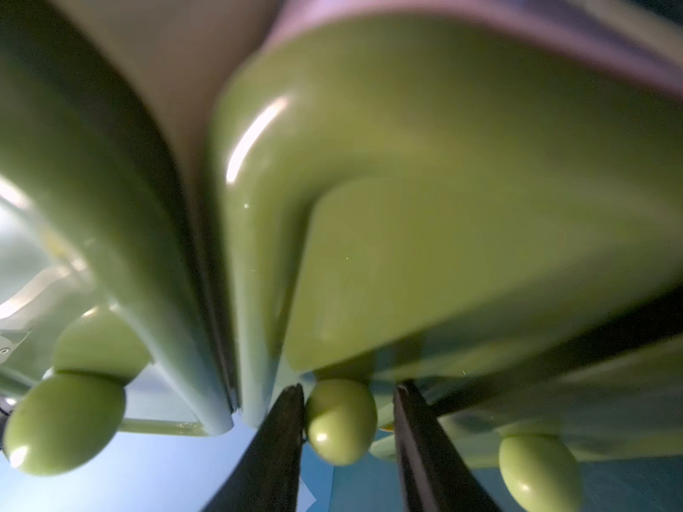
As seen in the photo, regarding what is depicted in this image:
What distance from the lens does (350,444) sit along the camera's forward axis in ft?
0.285

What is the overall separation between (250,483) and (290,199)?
0.190 ft

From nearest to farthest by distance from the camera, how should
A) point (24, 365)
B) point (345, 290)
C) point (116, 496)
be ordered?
1. point (345, 290)
2. point (24, 365)
3. point (116, 496)

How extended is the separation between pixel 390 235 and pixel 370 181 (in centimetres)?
1.0

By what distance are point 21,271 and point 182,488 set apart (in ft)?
2.275

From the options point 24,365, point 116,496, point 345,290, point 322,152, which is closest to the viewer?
point 322,152

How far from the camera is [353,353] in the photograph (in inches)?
3.24

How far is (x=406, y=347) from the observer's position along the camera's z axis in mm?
78

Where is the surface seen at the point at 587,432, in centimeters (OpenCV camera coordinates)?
(8.2, 5.5, 9.8)

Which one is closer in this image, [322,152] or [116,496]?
[322,152]

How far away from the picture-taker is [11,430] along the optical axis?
2.80 inches

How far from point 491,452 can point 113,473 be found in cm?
71.3

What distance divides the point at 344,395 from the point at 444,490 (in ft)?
0.114

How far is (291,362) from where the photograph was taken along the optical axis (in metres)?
0.089

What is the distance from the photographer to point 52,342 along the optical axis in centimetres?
7.5

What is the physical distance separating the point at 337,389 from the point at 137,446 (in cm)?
68.2

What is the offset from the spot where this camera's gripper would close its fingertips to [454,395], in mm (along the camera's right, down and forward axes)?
(39, -6, 1)

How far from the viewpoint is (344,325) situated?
72mm

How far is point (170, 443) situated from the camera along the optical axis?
56.6cm

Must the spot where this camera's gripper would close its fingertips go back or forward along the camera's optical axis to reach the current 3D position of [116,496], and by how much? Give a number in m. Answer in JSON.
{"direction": "forward", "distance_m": 0.441}

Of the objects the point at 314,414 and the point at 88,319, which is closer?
the point at 88,319

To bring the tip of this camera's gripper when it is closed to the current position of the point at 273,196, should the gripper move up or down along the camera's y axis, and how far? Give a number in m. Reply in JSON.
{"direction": "up", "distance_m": 0.058}

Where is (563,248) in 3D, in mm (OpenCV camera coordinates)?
(38, -1, 49)

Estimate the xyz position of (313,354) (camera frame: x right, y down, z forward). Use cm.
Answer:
(-0.8, 2.7, 8.4)

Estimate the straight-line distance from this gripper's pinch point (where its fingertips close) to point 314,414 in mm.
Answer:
11

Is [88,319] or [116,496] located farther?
[116,496]

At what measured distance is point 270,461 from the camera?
0.069m
